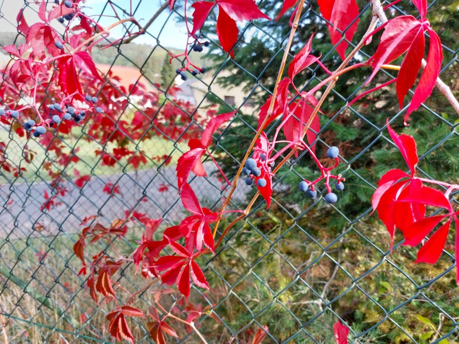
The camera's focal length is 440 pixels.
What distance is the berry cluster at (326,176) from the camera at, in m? 0.364 m
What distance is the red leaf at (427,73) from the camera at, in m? 0.317 m
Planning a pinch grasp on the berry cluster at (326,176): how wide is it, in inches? 1.4 in
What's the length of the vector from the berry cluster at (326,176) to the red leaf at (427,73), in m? 0.107 m
